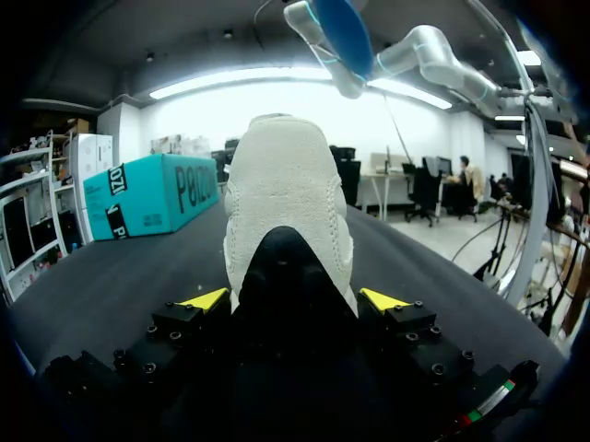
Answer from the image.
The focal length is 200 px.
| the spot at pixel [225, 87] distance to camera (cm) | 260.7 |
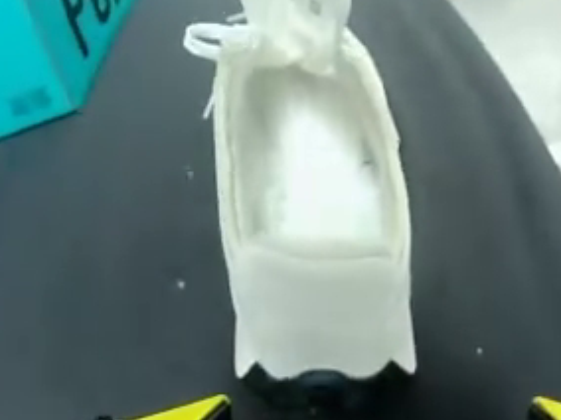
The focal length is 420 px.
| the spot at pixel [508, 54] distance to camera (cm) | 162.3 |
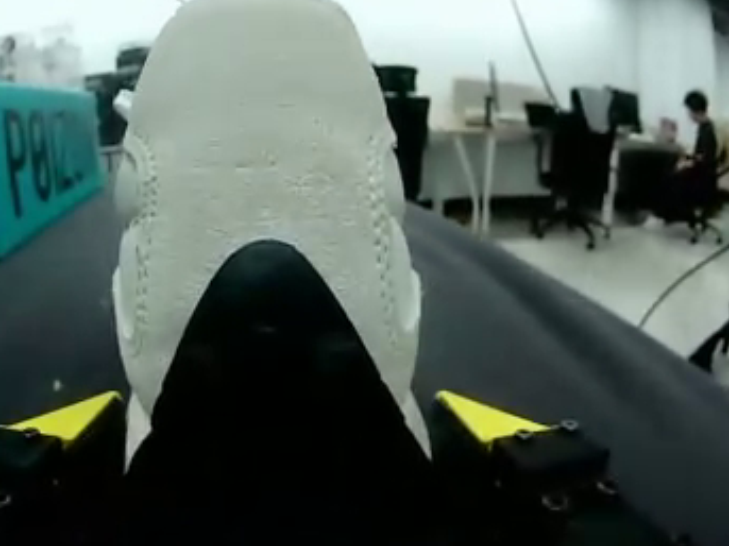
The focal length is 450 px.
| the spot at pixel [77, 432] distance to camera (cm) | 7.2 |
